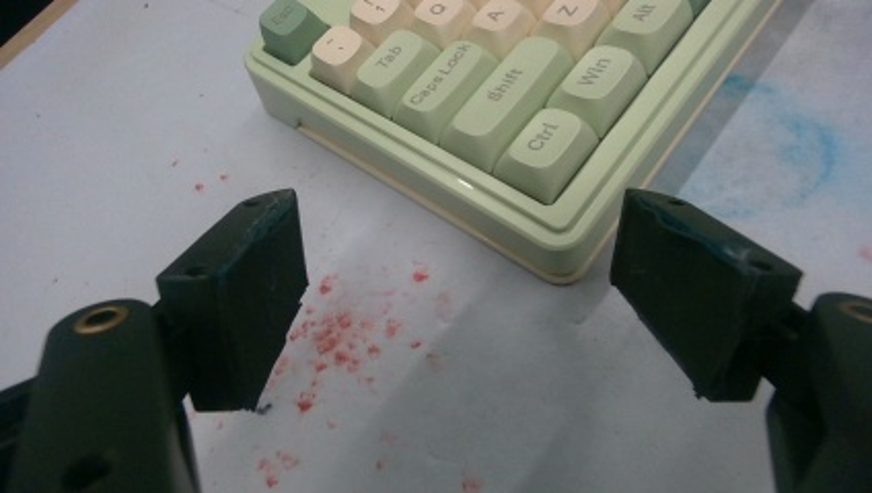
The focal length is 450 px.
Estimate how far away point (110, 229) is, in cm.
18.9
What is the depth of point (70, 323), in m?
0.07
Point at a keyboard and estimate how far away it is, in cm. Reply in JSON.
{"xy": [513, 107], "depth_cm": 11.7}
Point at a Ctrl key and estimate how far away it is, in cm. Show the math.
Position in the image: (539, 163)
Edges: (520, 190), (575, 116)
Span in pixels = sqrt((575 - 520)**2 + (190 - 116)**2) = 92 px
Real span ~ 2.3 cm
Depth = focal length * real span / span in pixels = 450 * 2.3 / 92 = 11.2 cm
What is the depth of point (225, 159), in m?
0.19
